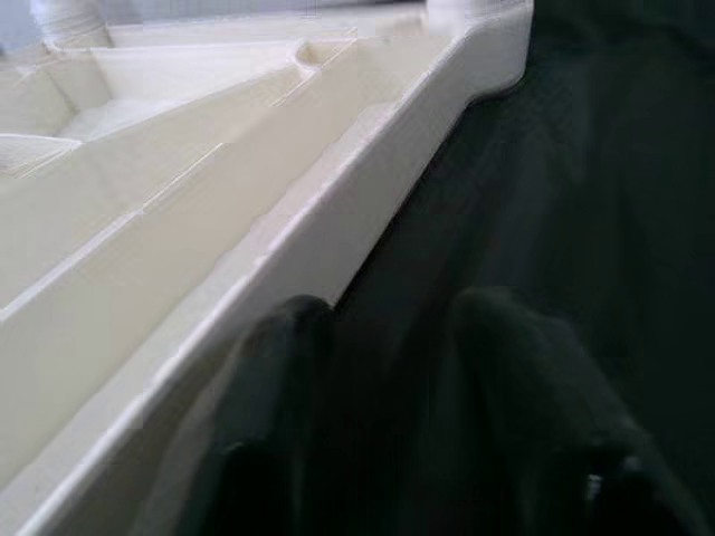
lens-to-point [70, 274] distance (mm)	93
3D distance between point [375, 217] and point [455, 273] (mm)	31
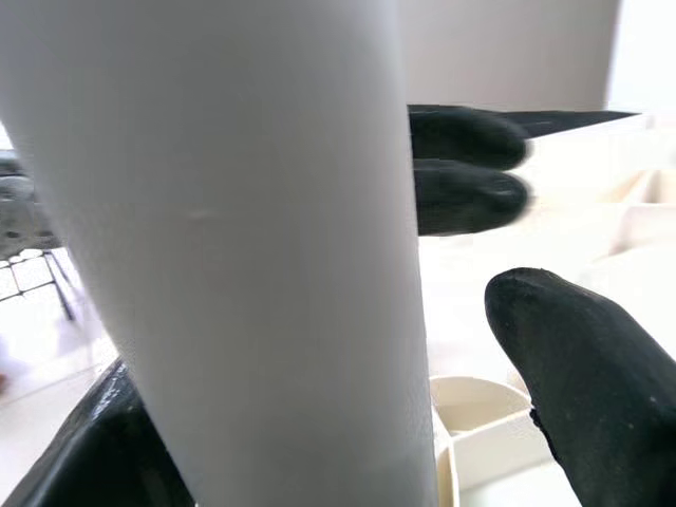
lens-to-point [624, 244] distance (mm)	325
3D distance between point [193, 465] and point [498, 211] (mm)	114
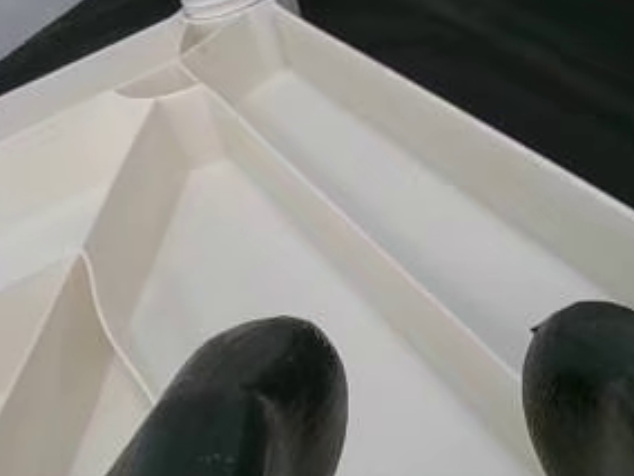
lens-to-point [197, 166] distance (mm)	314
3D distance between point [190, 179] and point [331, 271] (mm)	91
